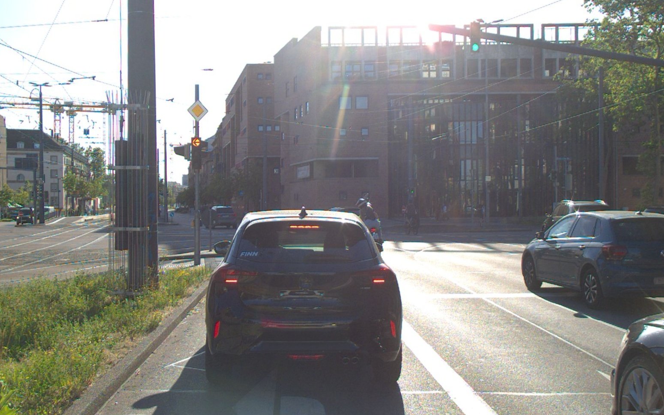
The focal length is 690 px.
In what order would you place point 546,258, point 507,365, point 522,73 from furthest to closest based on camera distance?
point 522,73
point 546,258
point 507,365

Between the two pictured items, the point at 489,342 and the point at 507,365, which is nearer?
the point at 507,365

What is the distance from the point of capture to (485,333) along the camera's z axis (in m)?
8.51

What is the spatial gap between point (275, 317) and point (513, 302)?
268 inches

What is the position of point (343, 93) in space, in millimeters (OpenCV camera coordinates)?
(1225, -11854, 75064)

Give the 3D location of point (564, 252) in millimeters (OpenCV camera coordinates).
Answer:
(3930, 720, 11827)

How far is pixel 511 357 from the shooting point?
7219 millimetres

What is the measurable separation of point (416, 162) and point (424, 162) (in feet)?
23.1

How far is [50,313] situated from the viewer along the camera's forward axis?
9553 mm

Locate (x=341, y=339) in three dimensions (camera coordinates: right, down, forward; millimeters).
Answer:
(79, 1026, 5649)

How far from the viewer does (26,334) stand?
286 inches

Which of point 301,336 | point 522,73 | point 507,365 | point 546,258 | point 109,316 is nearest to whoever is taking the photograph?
point 301,336

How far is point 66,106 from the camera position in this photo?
27489mm

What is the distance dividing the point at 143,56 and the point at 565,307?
7567 mm

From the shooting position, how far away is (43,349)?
6490mm

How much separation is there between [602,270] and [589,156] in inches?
2680

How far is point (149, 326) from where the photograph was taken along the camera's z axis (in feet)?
26.3

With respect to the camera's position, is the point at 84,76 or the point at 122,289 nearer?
the point at 122,289

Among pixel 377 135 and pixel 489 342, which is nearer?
pixel 489 342

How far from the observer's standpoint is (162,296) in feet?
32.5

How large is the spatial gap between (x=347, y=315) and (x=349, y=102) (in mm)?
75498

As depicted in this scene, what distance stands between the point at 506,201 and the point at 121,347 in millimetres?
68205

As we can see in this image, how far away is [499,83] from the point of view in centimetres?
7507
